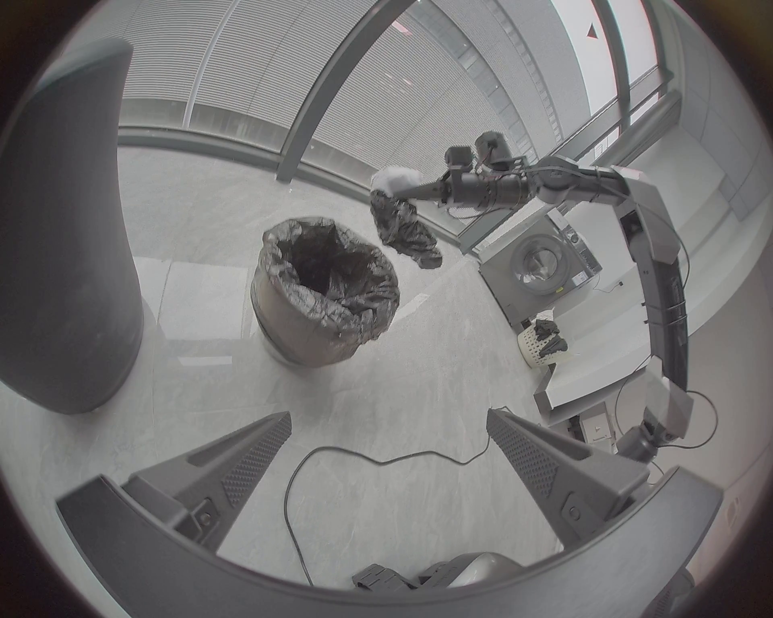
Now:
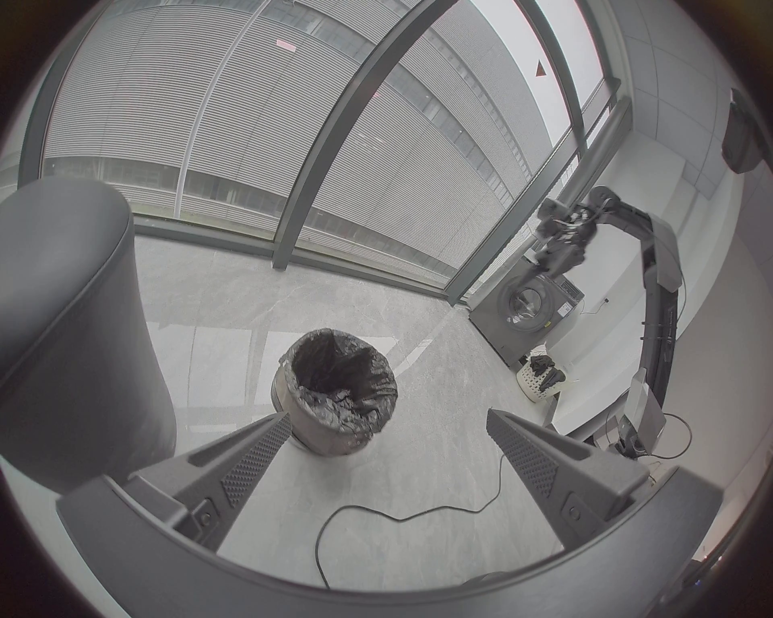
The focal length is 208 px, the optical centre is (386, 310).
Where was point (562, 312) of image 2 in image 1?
[576, 280]
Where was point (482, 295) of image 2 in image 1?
[496, 249]
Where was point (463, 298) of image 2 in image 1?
[475, 250]
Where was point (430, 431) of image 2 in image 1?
[425, 369]
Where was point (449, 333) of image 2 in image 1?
[458, 279]
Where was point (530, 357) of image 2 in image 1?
[536, 320]
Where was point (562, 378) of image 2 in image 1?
[564, 347]
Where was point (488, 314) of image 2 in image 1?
[499, 271]
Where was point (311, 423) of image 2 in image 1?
[287, 308]
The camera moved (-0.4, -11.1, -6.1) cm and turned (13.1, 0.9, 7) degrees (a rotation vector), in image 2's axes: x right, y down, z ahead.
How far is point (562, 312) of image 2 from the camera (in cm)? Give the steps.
Match in image 1: (576, 280)
Lens distortion: too large to triangulate
Depth ~ 120.4 cm
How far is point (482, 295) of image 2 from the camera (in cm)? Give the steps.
Match in image 1: (496, 249)
Lens distortion: too large to triangulate
Depth ~ 180.3 cm
